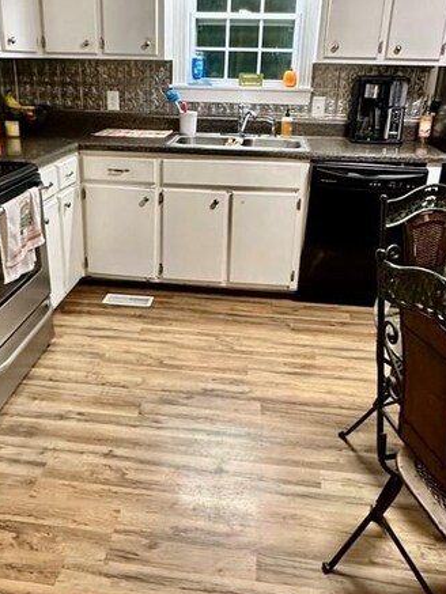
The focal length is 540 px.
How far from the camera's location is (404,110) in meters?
3.36

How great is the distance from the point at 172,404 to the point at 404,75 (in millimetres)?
2600

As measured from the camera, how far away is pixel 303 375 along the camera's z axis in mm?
2696

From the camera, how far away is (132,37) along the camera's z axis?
131 inches

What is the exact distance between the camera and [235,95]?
362 centimetres

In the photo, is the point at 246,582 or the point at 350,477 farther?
the point at 350,477

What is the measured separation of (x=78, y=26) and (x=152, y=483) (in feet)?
9.29

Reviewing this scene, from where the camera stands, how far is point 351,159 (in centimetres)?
307

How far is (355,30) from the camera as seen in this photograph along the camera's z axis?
325 cm

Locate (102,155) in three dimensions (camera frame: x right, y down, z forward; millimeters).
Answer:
(-736, -863, 3201)

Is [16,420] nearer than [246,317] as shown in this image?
Yes

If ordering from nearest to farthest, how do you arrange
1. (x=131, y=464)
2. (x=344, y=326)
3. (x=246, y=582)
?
1. (x=246, y=582)
2. (x=131, y=464)
3. (x=344, y=326)

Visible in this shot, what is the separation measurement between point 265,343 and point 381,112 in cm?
162

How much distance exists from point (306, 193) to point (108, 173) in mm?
1205

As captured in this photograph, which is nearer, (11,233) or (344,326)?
(11,233)

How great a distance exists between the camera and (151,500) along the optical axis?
1905 mm

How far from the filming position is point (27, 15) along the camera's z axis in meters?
3.17

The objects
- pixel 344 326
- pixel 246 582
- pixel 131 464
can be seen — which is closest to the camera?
pixel 246 582

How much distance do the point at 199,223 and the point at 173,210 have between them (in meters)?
0.18

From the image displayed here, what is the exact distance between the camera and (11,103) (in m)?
3.44

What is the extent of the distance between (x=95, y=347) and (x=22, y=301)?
539 mm

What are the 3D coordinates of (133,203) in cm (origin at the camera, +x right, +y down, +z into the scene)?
(-56, -59, 329)

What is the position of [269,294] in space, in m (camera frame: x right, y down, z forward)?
(0.30, -0.03, 3.54)
